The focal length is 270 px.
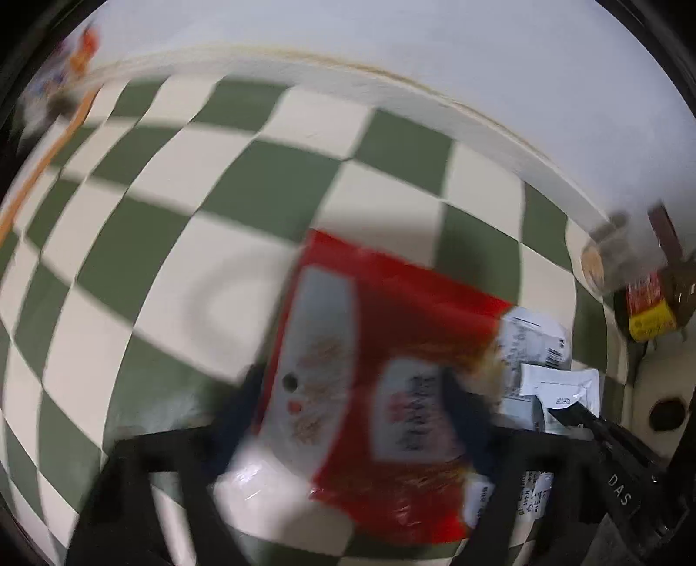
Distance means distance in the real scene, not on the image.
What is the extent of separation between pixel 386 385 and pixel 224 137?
0.194m

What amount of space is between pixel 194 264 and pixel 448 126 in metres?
0.218

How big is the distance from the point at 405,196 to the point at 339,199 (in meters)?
0.044

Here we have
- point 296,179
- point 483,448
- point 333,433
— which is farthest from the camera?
point 296,179

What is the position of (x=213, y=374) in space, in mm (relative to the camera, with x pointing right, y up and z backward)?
(-64, -37, -113)

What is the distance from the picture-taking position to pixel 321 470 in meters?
0.101

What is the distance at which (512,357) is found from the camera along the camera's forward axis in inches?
5.49

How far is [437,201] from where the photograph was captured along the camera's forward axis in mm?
168

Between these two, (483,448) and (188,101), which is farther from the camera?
(188,101)

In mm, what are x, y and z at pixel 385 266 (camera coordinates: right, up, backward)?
(20, 16, -142)

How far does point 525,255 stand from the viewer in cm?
17.2

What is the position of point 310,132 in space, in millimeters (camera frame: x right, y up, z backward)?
(-27, 120, -167)

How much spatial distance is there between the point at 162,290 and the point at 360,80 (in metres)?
0.210

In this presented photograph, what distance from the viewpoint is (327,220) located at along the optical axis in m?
0.148

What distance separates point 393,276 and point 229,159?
132 mm

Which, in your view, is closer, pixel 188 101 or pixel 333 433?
pixel 333 433

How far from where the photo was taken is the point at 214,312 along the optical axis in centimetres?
12.1

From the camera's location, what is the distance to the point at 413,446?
110 millimetres

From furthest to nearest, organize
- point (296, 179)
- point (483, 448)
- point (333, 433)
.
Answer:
point (296, 179) → point (333, 433) → point (483, 448)

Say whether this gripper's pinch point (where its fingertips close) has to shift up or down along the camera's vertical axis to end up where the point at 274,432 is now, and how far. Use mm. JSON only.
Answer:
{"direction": "down", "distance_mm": 25}

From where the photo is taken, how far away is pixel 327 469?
10.2 cm

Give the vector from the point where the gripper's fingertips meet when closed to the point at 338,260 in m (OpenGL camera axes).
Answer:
(-0.005, 0.054, -0.007)

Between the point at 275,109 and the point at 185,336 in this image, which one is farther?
the point at 275,109

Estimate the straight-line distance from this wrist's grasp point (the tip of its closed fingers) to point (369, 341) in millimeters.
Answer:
18

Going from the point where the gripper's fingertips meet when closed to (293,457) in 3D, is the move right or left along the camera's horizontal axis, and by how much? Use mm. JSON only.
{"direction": "left", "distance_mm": 24}

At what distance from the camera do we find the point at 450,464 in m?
0.111

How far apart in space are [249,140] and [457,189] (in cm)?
15.5
